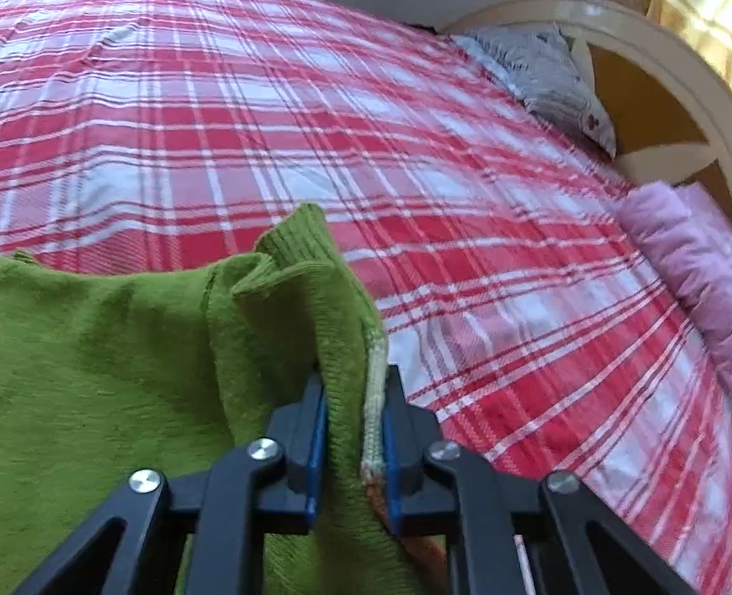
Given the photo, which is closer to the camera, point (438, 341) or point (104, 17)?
point (438, 341)

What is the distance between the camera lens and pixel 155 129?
26.3 centimetres

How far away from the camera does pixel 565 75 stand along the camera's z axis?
2.958 ft

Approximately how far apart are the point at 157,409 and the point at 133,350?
0.092 ft

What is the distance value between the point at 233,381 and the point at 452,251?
9.27 inches

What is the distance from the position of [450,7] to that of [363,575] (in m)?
1.996

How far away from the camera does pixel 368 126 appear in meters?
0.408

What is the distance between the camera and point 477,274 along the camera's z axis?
0.319 meters

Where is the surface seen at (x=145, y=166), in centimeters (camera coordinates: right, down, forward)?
(-15.7, -9.2, 23.4)

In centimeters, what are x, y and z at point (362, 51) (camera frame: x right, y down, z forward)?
(-0.3, -45.6, 61.9)

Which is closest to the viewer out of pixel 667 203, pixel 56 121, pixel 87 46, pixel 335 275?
pixel 335 275

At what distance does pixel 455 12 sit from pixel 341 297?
1886 mm

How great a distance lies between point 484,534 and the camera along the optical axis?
5.5cm

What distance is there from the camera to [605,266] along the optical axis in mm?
481

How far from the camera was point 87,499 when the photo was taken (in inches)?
4.25

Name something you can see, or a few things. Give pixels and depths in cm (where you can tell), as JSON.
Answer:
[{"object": "curved headboard", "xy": [677, 98]}, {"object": "pink rolled blanket", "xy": [708, 282]}, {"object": "grey patterned pillow", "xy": [550, 79], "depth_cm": 87.2}, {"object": "small green knitted garment", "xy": [99, 352], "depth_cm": 14.5}]

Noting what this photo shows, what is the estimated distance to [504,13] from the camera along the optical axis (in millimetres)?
1172

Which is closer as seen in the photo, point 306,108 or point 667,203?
point 306,108
